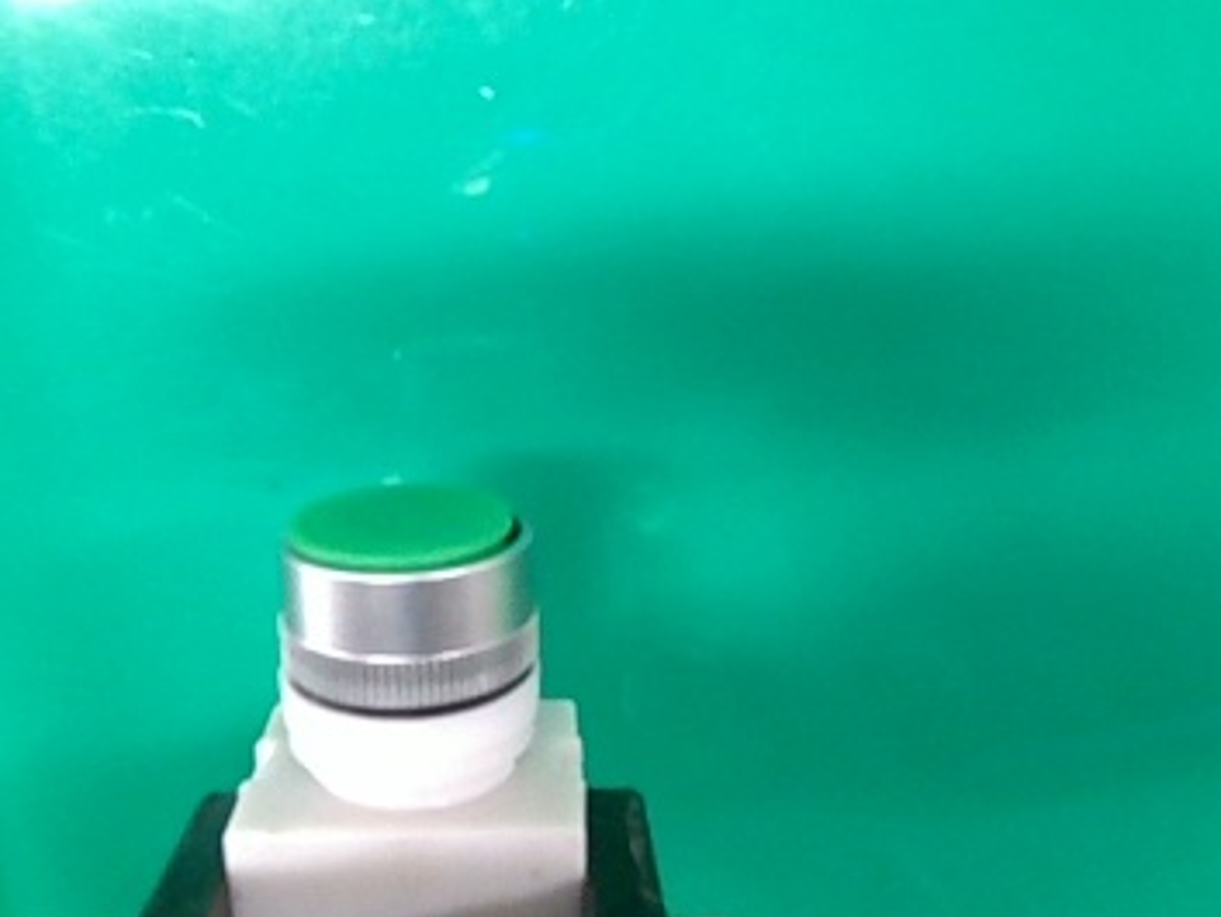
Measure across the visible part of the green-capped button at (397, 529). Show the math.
Actual size ≈ 2.4 cm
Edge pixels: (288, 529), (517, 529)
Apparent size = 517 − 288 = 229 px
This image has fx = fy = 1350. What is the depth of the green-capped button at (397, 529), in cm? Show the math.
Distance from the camera = focal length × actual size / apparent size = 1350 × 2.4 / 229 = 14.1 cm
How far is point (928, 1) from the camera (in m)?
0.176
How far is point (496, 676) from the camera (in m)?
0.135
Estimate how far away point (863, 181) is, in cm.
18.2
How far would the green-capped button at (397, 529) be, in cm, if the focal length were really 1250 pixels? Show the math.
Distance from the camera = focal length × actual size / apparent size = 1250 × 2.4 / 229 = 13.1 cm
